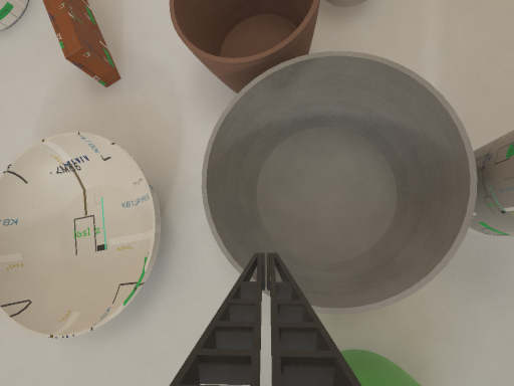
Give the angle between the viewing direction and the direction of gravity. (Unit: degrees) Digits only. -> 14
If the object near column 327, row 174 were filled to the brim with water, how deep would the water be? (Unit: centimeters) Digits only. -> 8
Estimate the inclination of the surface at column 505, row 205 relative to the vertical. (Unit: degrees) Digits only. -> 0
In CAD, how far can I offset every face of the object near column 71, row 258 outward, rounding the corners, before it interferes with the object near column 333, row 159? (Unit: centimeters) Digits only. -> 5
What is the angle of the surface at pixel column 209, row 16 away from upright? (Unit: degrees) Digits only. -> 9
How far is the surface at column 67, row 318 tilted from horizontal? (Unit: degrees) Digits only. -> 56
